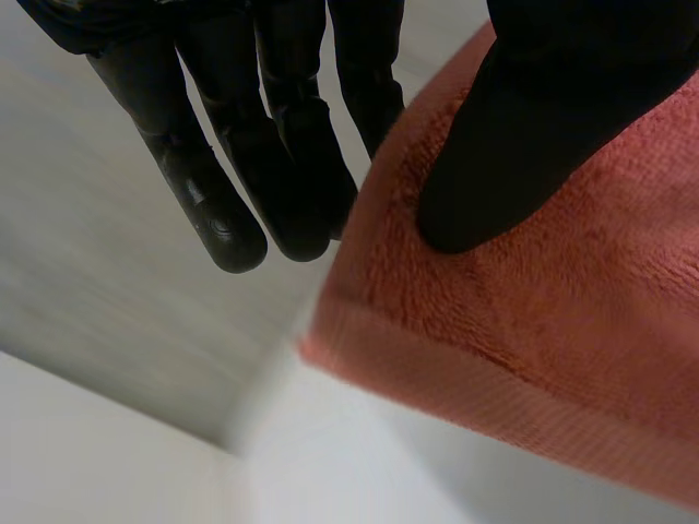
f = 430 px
From the lens, point (31, 107) is about 47 centimetres away.
Point (129, 198) appears at a camera distance of 52 centimetres.
Point (102, 436) has a depth from the camera of 46 centimetres.
The distance between the lens and point (84, 439) is 44 centimetres.
Judging by eye, point (116, 404) is 53 centimetres from the camera.
The camera is separated from point (232, 344) by 58 centimetres.
The depth of point (108, 402) is 52 centimetres.
